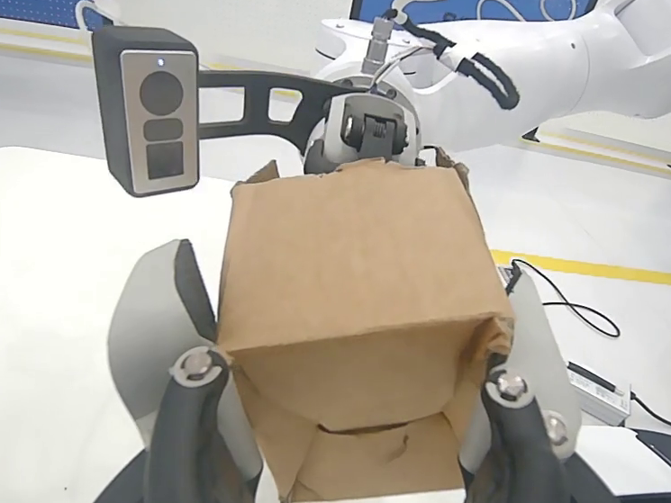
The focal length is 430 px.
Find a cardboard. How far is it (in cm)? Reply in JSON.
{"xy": [367, 311], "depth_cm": 10.3}
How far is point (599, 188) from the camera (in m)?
2.690
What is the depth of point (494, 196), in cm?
227.6
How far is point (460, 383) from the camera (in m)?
0.111
